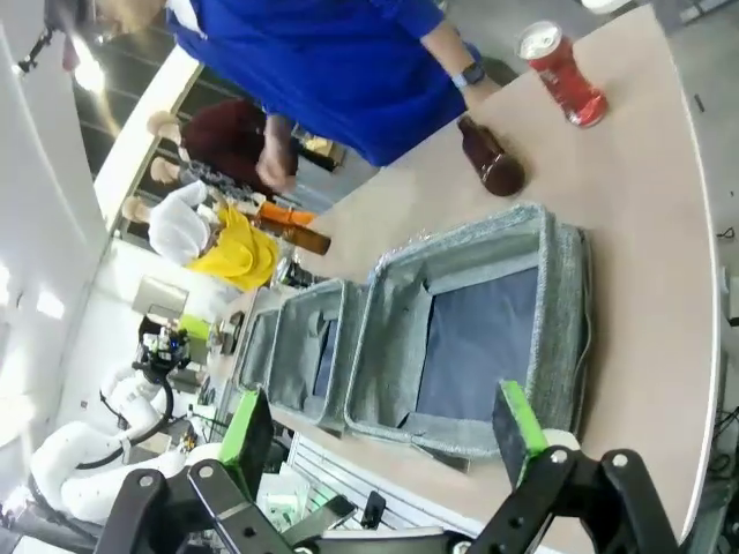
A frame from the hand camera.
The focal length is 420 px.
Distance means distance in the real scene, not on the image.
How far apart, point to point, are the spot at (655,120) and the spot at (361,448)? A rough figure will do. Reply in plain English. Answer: It's about 58cm.
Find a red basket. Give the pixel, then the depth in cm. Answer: I can't answer that: there isn't a red basket in the photo.
